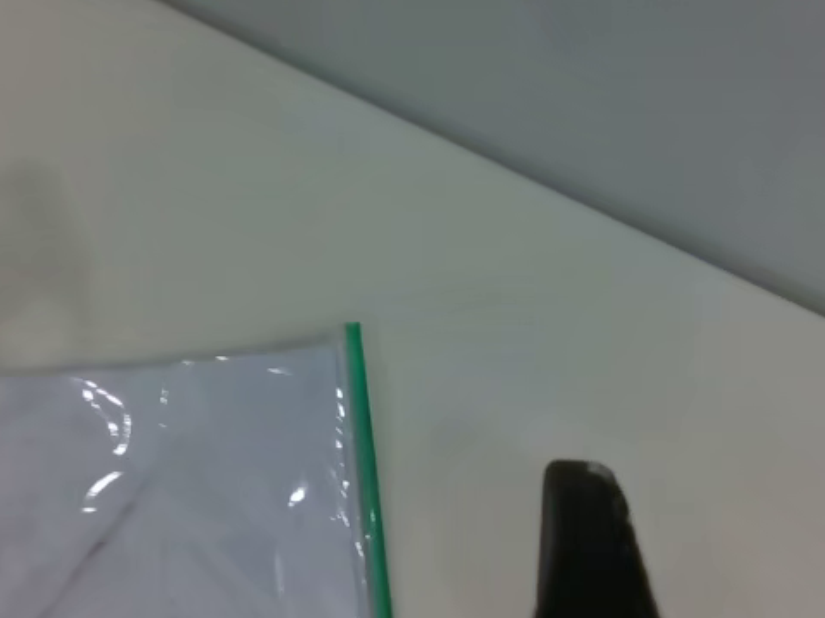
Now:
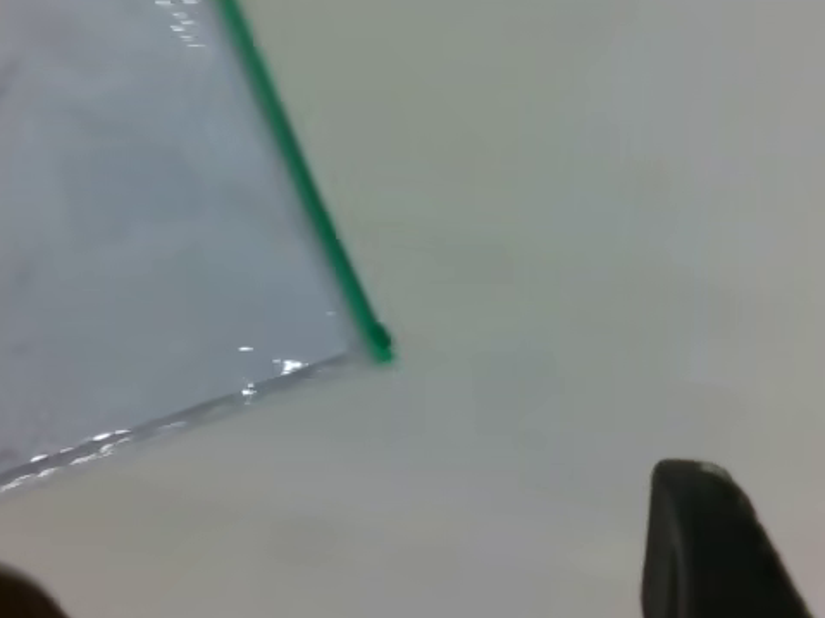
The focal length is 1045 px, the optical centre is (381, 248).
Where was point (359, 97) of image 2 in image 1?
[470, 606]
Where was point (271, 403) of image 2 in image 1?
out of view
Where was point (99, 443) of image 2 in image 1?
out of view
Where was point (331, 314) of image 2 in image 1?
out of view
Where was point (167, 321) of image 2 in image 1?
out of view
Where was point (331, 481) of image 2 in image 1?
out of view
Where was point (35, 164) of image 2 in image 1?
[137, 612]
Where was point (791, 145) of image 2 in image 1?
out of view
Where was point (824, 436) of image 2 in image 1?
out of view
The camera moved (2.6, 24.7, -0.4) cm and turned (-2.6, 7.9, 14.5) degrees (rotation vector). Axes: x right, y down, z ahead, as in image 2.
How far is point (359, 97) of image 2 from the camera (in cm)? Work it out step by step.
Same point in image 1: (470, 606)
Lens distortion: small
Corrected for the turn = (470, 606) rotated by (2.6, -7.9, -14.5) degrees = (406, 537)
Parallax in y = 537 − 97 = 440 px
Pixels from centre = 537 − 248 = 289 px
Depth = (focal length × move down − pixels from centre × move ahead) ÷ parallax = (1045 × 24.7 − 289 × (-0.4)) ÷ 440 = (25811.5 − (-115.6)) ÷ 440 = 25927.1 ÷ 440 = 58.9 cm
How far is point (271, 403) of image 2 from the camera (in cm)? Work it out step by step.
Same point in image 1: out of view, so can't triangulate
Estimated depth ≈ 49.2 cm
